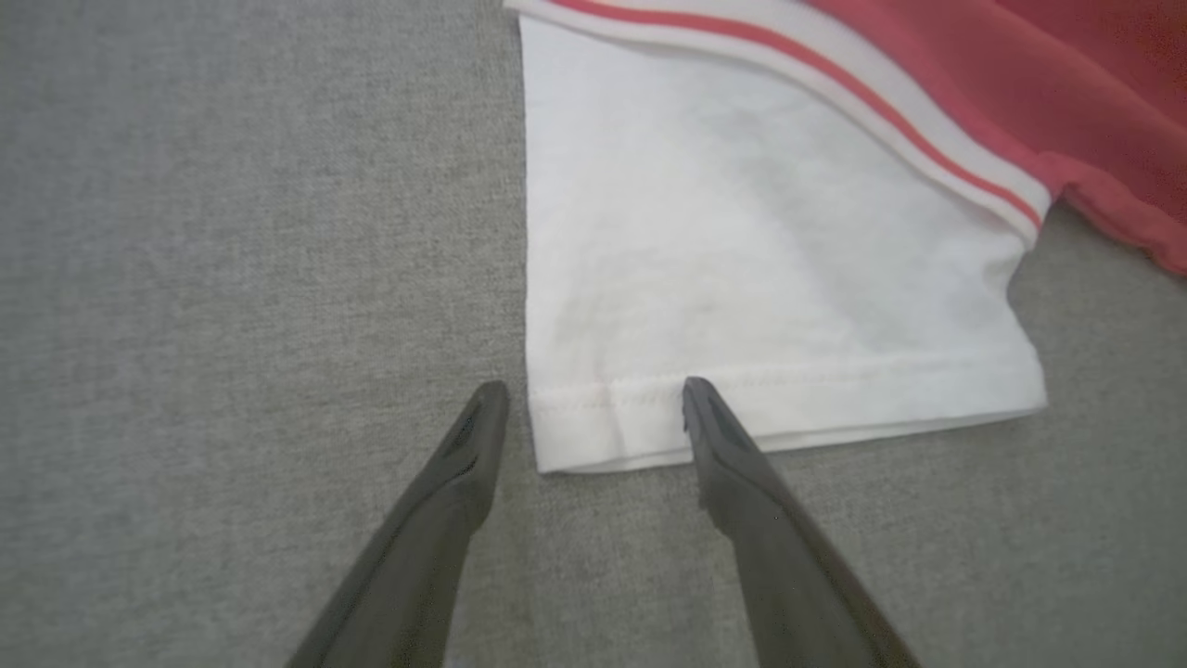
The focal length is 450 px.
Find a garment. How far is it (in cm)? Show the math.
Pixel: (776, 249)
Edges: (778, 62), (795, 446)
Span in pixels = √((795 - 778)² + (446 - 62)²) = 384 px
Physical span ≈ 9.8 cm
Depth = focal length · physical span / span in pixels = 450 · 9.8 / 384 = 11.5 cm
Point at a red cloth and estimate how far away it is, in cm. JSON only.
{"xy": [1052, 75], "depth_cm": 10.8}
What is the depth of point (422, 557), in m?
0.063
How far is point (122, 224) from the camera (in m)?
0.098
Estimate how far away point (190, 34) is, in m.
0.112
